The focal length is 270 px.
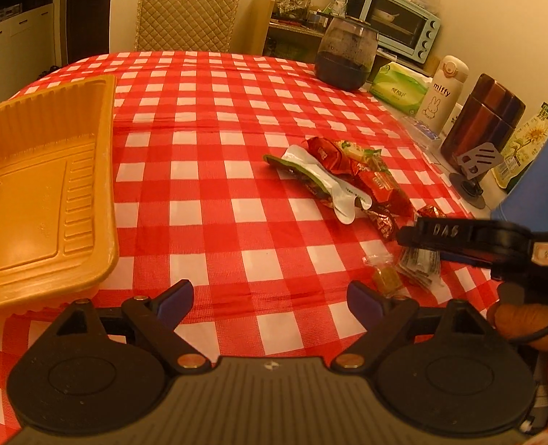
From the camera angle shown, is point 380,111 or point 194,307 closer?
point 194,307

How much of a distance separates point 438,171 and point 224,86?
39.4 centimetres

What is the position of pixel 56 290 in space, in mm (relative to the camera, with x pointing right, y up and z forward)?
(-100, -32, 92)

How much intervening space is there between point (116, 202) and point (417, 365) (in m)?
0.244

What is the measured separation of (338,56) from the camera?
48.7cm

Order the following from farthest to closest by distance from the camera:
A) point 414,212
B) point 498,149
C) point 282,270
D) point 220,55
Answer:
point 220,55
point 498,149
point 414,212
point 282,270

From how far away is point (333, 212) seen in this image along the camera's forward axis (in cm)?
26.6

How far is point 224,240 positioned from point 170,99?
26.4 centimetres

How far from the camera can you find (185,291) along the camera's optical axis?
125 mm

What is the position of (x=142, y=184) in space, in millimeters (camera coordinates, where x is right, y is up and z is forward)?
(-125, 36, 234)

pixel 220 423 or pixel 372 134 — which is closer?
pixel 220 423

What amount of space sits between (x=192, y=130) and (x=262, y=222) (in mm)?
158

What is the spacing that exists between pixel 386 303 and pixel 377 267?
138 mm

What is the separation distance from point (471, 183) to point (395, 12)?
1.097 metres

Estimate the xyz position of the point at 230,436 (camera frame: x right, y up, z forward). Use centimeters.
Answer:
(-0.8, -3.9, 3.8)

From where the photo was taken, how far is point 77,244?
0.571 feet

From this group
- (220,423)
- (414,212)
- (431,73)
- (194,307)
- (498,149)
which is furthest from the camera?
(431,73)

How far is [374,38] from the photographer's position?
450mm

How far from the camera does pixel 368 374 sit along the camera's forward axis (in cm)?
5.8

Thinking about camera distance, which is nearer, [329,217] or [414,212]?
[329,217]

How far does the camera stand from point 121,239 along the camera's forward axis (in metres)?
0.191

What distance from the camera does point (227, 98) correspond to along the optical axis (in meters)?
0.383

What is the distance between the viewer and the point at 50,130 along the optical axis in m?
0.227
